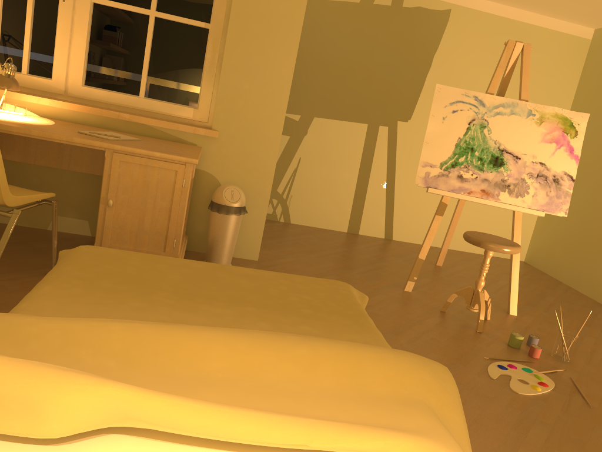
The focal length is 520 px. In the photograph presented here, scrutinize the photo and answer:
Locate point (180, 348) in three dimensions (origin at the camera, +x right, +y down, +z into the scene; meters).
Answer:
(-0.29, 0.30, 1.27)

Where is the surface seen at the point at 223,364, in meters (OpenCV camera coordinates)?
(-0.19, 0.34, 1.27)

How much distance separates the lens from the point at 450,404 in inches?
54.5

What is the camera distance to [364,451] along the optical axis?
107 centimetres

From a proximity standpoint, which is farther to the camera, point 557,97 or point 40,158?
point 557,97

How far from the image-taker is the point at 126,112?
11.1 ft

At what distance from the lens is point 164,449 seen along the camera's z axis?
3.36ft

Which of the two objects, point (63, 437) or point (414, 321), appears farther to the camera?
point (414, 321)

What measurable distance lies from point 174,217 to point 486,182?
2.12 meters

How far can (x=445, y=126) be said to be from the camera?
11.8ft

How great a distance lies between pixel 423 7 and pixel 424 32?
0.70 feet

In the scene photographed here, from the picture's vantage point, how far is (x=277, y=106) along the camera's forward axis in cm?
344

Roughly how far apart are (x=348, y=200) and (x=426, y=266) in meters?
1.06

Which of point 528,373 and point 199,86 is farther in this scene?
point 199,86

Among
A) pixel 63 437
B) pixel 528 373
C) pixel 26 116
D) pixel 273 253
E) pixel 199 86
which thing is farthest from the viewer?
pixel 273 253

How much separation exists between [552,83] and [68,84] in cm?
440

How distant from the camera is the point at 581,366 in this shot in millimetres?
2949

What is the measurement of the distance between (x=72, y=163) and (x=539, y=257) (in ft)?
14.7

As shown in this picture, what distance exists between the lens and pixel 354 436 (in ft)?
3.51

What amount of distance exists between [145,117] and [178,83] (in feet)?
1.14

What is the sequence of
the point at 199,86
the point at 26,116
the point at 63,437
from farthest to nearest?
the point at 199,86
the point at 26,116
the point at 63,437

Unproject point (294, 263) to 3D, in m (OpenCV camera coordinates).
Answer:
(-0.04, 0.28, 3.79)

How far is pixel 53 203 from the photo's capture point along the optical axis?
101 inches
